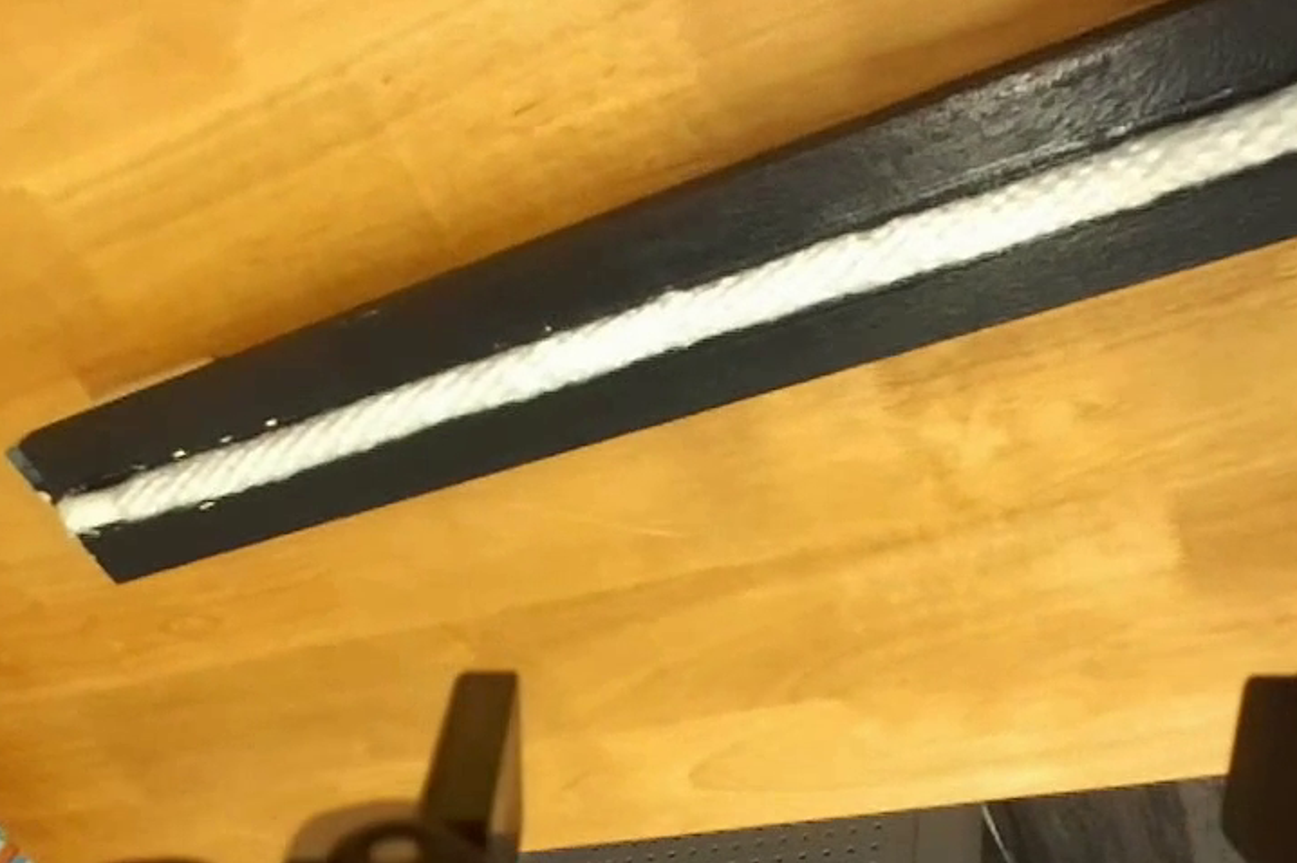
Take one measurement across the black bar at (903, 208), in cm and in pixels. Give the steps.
Physical size ≈ 6.7 cm
Opposite edges: (876, 117), (942, 340)
Size in pixels = √((942 - 876)² + (340 - 117)²) = 233 px
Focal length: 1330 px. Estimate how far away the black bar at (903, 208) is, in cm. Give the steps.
Distance from the camera = focal length × physical size / size in pixels = 1330 × 6.7 / 233 = 38.2 cm
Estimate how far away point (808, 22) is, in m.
0.396
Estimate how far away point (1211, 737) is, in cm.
53.1
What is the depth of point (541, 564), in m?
0.553
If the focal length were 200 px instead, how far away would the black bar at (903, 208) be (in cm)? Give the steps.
Distance from the camera = focal length × physical size / size in pixels = 200 × 6.7 / 233 = 5.8 cm
